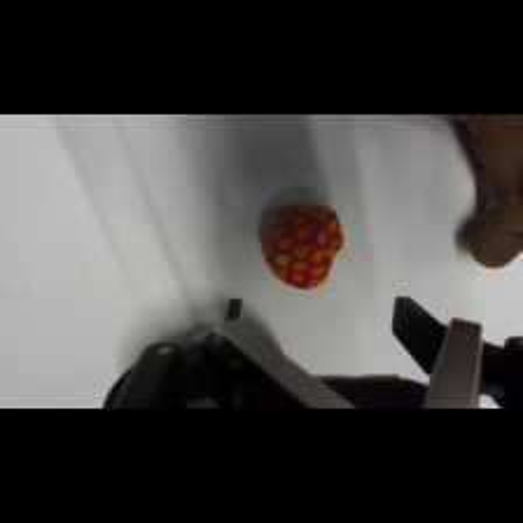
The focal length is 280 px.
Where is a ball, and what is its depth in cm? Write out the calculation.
Position in the image: (302, 246)
Edge pixels: (281, 279), (318, 205)
Size in the image = √((318 − 281)² + (279 − 205)²) = 83 px
Actual size ≈ 6.6 cm
Depth = focal length × actual size / size in the image = 280 × 6.6 / 83 = 22.3 cm
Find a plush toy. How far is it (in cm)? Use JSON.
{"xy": [496, 187], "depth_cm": 23.3}
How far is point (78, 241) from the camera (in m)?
0.263
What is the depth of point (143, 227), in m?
0.261
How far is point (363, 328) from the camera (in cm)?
29.9
